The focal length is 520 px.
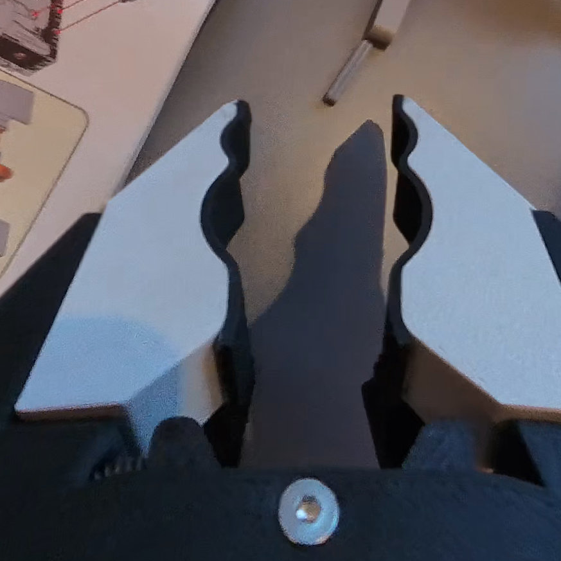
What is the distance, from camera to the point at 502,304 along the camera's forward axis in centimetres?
7.6

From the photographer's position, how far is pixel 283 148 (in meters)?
0.15

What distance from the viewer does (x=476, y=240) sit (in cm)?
8.5

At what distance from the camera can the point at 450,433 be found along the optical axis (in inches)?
2.53

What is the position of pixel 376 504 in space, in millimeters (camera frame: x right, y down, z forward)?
(10, 20, 57)

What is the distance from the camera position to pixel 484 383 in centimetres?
6.9

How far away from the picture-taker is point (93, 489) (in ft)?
0.20

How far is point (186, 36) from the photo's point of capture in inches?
5.42

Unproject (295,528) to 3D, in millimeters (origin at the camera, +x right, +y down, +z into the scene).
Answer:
(2, 24, 60)

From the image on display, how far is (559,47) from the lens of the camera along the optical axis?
0.16 meters

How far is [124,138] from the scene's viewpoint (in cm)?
14.5

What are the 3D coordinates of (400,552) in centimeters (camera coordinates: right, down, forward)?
(1.1, 2.3, 5.4)
